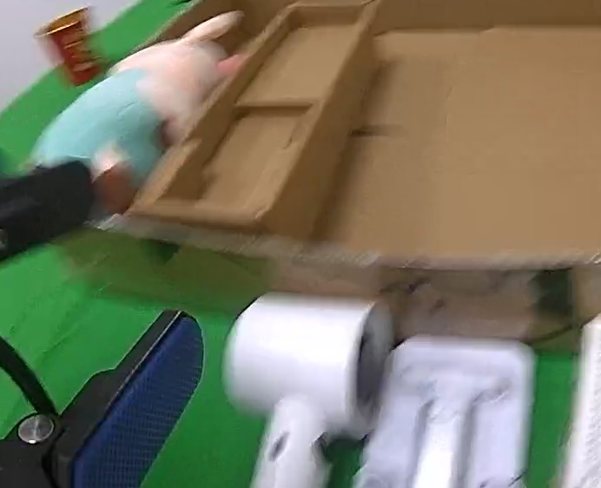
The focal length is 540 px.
Of pixel column 192, row 10 and pixel column 75, row 336, the camera is closer to pixel column 75, row 336.
Ranking pixel column 145, row 301 and pixel column 349, row 148 by depth, the farther comes out as pixel column 349, row 148.
Between pixel column 326, row 179 and pixel column 75, row 336, the distance is 199 mm.
The segment joining pixel column 192, row 10 and pixel column 349, row 148 has a length of 229 mm.
